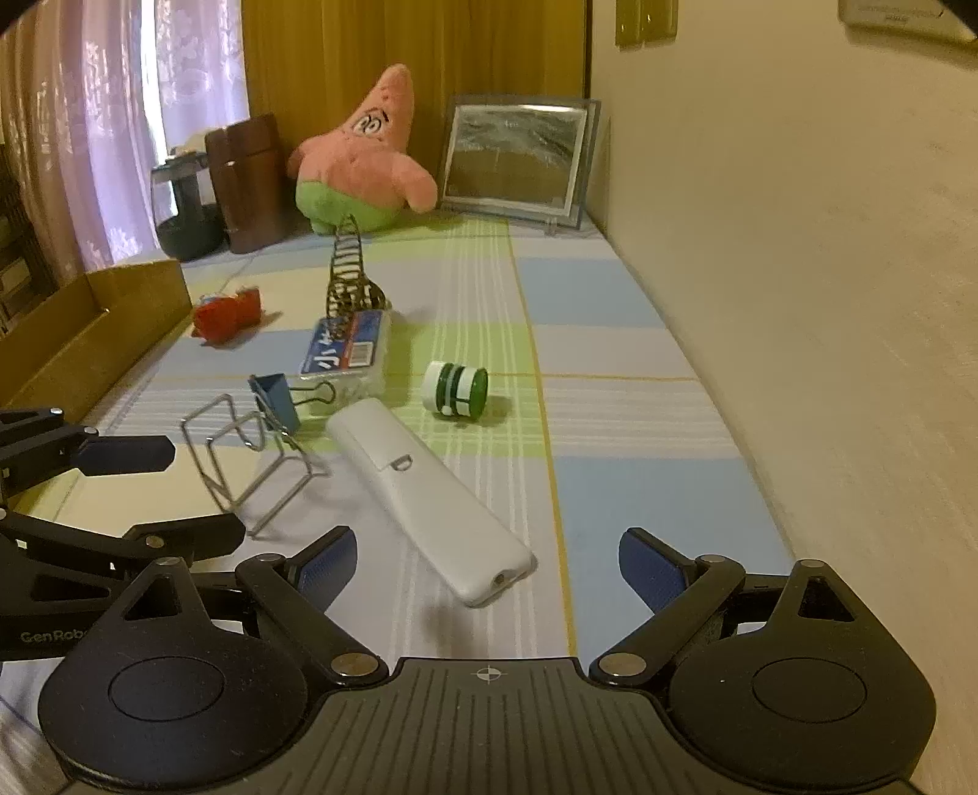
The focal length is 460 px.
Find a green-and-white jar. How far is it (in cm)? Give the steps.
Pixel: (456, 389)
Endpoints: (421, 385), (487, 396)
Span in the image = √((487 - 421)² + (396 - 385)²) = 67 px
Actual span ≈ 3.9 cm
Depth = focal length × actual span / span in the image = 460 × 3.9 / 67 = 26.8 cm
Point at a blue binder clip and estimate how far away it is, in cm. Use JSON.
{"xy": [275, 401], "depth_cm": 25.0}
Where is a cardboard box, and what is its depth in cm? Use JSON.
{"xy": [110, 325], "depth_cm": 31.2}
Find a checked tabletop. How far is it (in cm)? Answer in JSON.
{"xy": [612, 428], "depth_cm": 26.7}
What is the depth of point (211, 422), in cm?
28.3
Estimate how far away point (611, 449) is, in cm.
25.5
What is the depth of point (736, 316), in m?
0.253
